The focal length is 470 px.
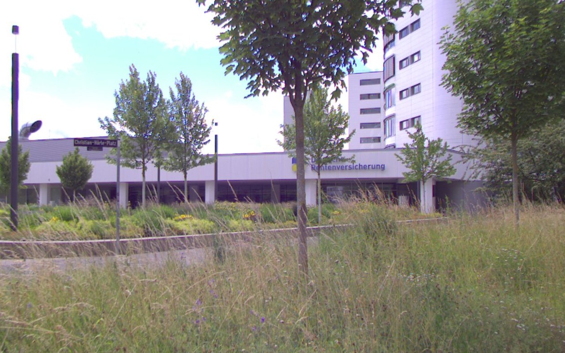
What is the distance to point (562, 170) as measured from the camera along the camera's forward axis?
19.3 m

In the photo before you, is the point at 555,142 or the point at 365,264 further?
the point at 555,142

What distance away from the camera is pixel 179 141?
911 inches

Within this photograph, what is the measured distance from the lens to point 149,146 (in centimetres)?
2009

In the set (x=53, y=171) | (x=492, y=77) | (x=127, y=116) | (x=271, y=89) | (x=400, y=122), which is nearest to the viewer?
(x=271, y=89)

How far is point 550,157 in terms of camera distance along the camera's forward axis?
1944 centimetres

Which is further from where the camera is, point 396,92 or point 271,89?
point 396,92

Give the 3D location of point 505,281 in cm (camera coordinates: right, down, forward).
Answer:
(293, 136, 679)

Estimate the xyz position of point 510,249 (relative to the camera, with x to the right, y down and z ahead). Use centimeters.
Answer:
(334, 106, 761)

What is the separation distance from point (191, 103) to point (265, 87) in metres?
16.7

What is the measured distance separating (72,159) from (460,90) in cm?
3506

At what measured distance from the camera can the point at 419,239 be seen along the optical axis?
26.1 ft

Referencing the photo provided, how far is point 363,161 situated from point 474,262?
118 ft

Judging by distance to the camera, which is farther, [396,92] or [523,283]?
[396,92]

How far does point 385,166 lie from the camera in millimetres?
42463

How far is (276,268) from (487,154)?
54.7 ft

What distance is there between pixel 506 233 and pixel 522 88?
567cm

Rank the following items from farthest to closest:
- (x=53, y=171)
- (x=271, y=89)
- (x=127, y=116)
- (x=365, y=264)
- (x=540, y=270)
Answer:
(x=53, y=171)
(x=127, y=116)
(x=365, y=264)
(x=540, y=270)
(x=271, y=89)

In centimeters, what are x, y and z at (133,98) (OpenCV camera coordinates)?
(-601, -303, 1863)

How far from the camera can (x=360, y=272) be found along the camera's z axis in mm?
7263

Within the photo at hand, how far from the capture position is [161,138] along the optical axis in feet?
64.7

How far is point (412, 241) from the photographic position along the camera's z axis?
8.20 m

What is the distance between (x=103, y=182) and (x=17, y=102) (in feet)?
130
